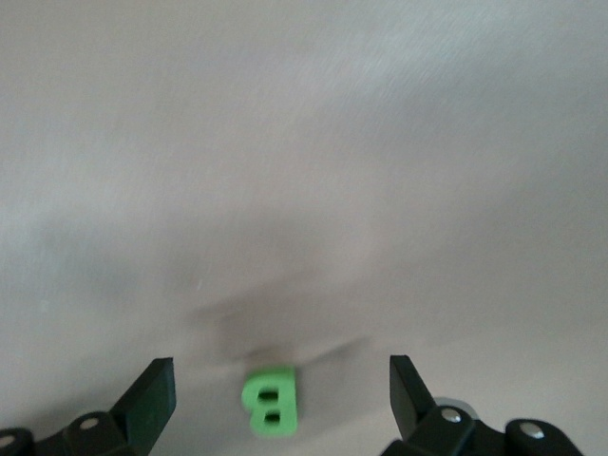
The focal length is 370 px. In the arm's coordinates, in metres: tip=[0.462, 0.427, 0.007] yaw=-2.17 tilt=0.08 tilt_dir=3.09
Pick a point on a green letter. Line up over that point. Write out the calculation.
Green letter: at (269, 389)
Where the gripper would land: (282, 349)
Gap right in the image ≈ -0.007 m
Gap up in the image ≈ -0.017 m
Image right, in the arm's axes = (cos(yaw), sin(yaw)) = (cos(-2.17), sin(-2.17)) = (-0.564, -0.826)
Image up, in the arm's axes = (-sin(yaw), cos(yaw)) = (0.826, -0.564)
Move = gap right × image right + gap up × image up = -0.007 × (-0.564, -0.826) + (-0.017) × (0.826, -0.564) = (-0.010, 0.015) m
Goal = tip + move = (0.462, 0.427) + (-0.010, 0.015) = (0.452, 0.442) m
Length of the move = √((-0.010)² + 0.015²) = 0.018 m
Already lined up (within 0.02 m)? 0.018 < 0.02, so yes
